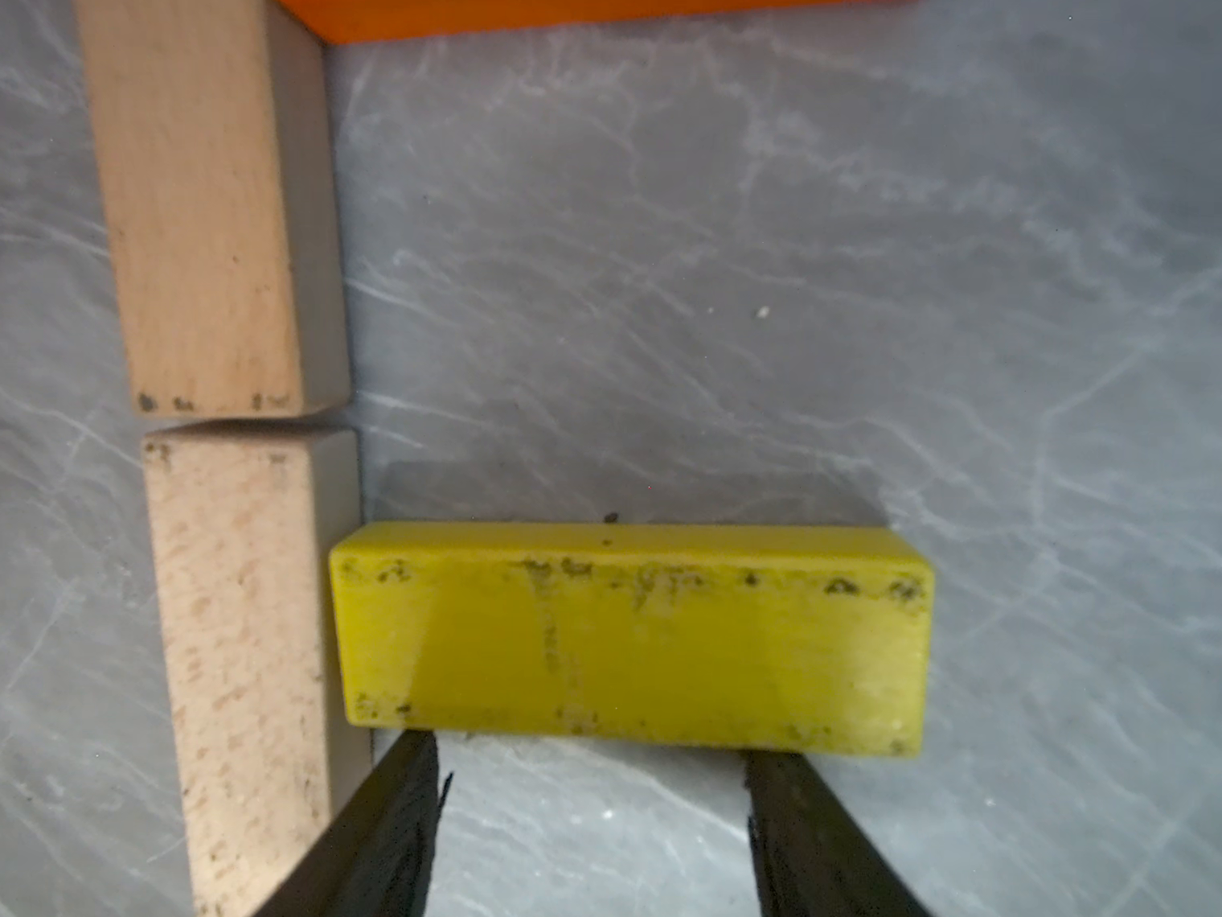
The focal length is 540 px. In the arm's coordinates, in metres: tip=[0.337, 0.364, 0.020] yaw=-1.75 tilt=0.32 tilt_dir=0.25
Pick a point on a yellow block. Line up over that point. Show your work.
Yellow block: pixel (631, 639)
Going straight down, the gripper lands at: (602, 719)
Offset right in the image: about 0.006 m
Offset up in the image: about 0.027 m
Image right, in the arm's axes = (cos(yaw), sin(yaw)) = (cos(-1.75), sin(-1.75)) = (-0.178, -0.984)
Image up, in the arm's axes = (-sin(yaw), cos(yaw)) = (0.984, -0.178)
Move = offset right * image right + offset up * image up = 0.006 * (-0.178, -0.984) + 0.027 * (0.984, -0.178) = (0.025, -0.011) m
Target = tip + move = (0.337, 0.364) + (0.025, -0.011) = (0.362, 0.353) m
Length of the move = sqrt(0.025^2 + (-0.011)^2) = 0.027 m
Lined up before the move (within 0.02 m)? 0.027 >= 0.02, so no
